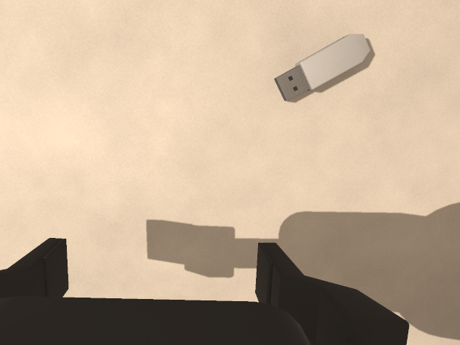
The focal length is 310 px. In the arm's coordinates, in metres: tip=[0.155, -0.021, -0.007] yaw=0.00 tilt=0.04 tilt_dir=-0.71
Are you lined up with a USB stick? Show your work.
USB stick: pixel (323, 66)
Spot straight below the gripper: (165, 229)
Gap right in the image ≈ 0.072 m
Gap up in the image ≈ 0.082 m
Image right, in the arm's axes = (cos(yaw), sin(yaw)) = (cos(0.00), sin(0.00)) = (1.000, 0.000)
Image up, in the arm's axes = (-sin(yaw), cos(yaw)) = (0.000, 1.000)
Move = gap right * image right + gap up * image up = 0.072 * (1.000, 0.000) + 0.082 * (0.000, 1.000) = (0.072, 0.082) m
New position = tip + move = (0.155, -0.021) + (0.072, 0.082) = (0.227, 0.061) m
Length of the move = sqrt(0.072^2 + 0.082^2) = 0.109 m
Lined up (within 0.02 m)? 0.109 >= 0.02, so no
